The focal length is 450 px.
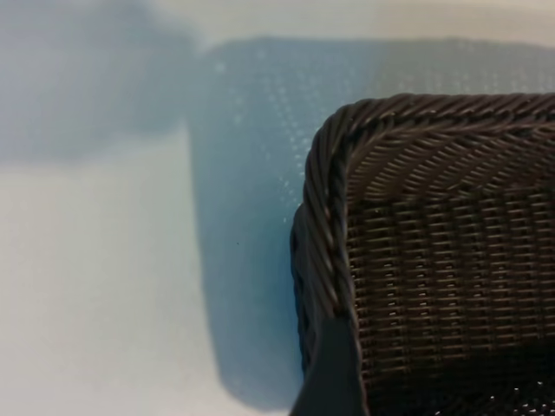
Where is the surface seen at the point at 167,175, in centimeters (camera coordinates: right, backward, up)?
(-5.5, -21.5, 1.0)

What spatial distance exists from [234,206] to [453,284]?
129mm

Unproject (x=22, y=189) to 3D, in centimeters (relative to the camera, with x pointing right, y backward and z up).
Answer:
(-11.2, -19.4, 0.3)

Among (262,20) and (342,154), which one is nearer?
(342,154)

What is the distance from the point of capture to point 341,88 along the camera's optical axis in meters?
0.25

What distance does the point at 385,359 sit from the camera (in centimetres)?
23.4

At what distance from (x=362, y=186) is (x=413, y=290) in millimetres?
67

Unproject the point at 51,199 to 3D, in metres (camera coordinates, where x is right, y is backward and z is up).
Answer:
(-0.101, -0.198, -0.002)

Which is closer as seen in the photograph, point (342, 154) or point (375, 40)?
point (342, 154)

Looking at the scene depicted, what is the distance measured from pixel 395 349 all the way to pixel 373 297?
0.03 metres

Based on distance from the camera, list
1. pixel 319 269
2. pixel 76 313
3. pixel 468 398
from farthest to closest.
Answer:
pixel 468 398 > pixel 76 313 > pixel 319 269

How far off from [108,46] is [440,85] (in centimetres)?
18.4

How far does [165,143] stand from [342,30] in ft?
0.38

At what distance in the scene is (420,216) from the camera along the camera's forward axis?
24.4 cm

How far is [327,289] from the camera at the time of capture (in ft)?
0.52

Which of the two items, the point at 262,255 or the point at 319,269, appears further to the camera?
the point at 262,255

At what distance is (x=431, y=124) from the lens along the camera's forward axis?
0.569 feet

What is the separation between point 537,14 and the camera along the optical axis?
0.990 ft

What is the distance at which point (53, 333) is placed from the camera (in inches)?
7.65

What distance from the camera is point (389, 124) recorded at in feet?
0.55

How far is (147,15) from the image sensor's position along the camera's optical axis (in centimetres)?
21.5

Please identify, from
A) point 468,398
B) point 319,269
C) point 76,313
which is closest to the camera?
point 319,269

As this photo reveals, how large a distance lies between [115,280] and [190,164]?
63 mm
